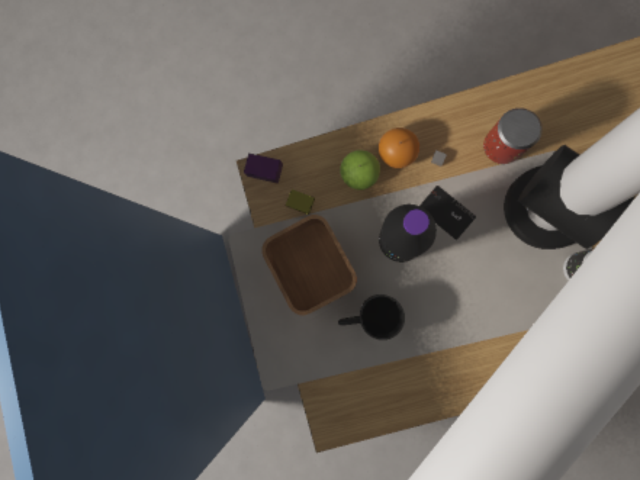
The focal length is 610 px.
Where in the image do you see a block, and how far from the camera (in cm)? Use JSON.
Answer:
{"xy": [263, 168], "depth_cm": 105.5}

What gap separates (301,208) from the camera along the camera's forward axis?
1067 millimetres

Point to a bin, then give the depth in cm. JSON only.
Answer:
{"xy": [308, 264], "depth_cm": 107.2}

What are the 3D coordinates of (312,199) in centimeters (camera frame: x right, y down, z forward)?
(-1.3, -7.2, 106.7)

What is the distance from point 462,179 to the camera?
3.509 feet

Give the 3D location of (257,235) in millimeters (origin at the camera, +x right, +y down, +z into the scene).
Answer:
(-112, -8, 1085)

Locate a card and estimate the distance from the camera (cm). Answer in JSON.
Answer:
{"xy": [447, 212], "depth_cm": 106.6}

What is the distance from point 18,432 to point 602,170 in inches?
29.22

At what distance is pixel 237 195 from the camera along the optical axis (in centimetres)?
203.5

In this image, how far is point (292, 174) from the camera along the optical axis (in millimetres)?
1092

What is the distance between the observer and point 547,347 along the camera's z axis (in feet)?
1.535

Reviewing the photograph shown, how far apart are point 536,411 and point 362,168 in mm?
618

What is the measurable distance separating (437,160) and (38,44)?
1.725 metres

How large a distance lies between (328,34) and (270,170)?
3.831 feet

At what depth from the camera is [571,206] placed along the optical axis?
0.867m

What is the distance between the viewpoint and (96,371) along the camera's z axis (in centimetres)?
86.4

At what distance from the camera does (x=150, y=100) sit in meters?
2.082

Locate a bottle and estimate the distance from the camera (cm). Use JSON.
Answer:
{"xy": [402, 238], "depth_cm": 84.1}
